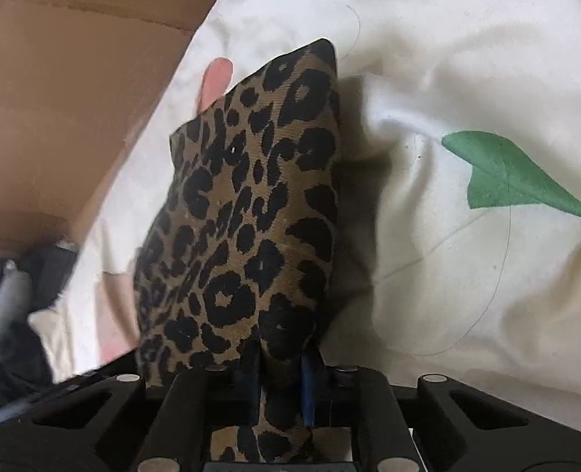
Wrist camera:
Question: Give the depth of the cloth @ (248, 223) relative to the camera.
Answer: 14.8 cm

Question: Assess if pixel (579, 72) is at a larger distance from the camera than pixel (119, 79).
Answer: Nope

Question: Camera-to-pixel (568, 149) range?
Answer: 10.3 cm

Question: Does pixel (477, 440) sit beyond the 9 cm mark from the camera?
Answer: Nope

